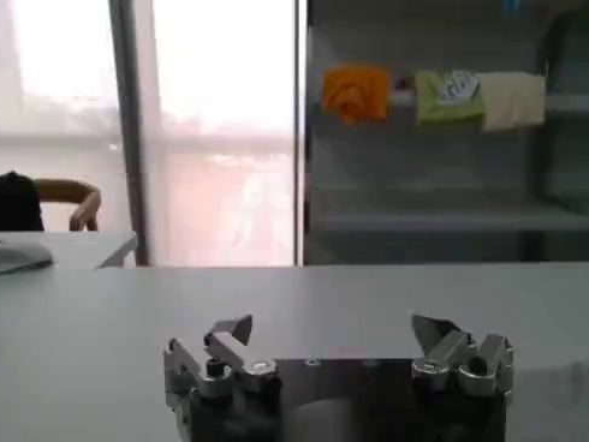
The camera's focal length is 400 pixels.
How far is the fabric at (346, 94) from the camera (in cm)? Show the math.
True span ~ 17.8 cm
Opposite edges: (323, 94), (388, 94)
Span in the image = 388 - 323 = 65 px
Distance from the camera = focal length * true span / span in the image = 400 * 17.8 / 65 = 109.5 cm
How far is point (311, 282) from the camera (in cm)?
57.0
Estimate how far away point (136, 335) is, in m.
0.433
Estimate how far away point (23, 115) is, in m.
1.618
